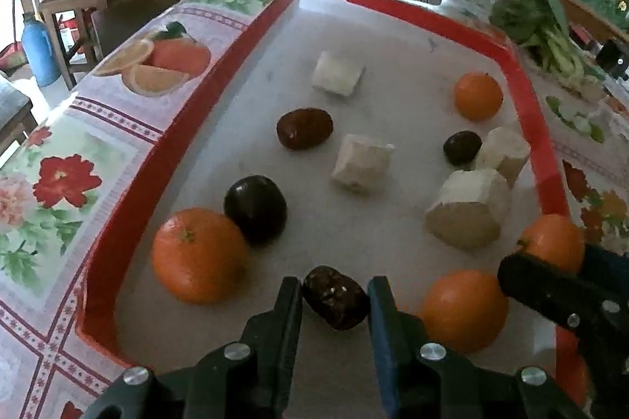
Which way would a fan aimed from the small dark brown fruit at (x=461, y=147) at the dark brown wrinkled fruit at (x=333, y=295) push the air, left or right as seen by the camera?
Left.
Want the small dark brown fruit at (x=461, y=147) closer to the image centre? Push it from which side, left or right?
Right.
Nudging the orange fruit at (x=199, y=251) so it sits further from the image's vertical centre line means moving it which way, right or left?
Left.
